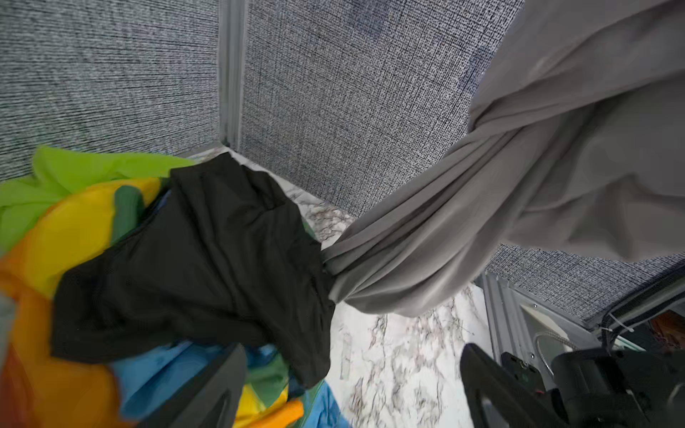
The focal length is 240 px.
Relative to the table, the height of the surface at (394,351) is 0 millimeters.
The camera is 330 millimeters above the table.
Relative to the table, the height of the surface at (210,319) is 110 millimeters.
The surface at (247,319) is 108 millimeters above the table.
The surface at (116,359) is 104 millimeters above the table.
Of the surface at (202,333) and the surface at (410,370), the surface at (202,333) is higher.
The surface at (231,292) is 122 millimeters above the table.
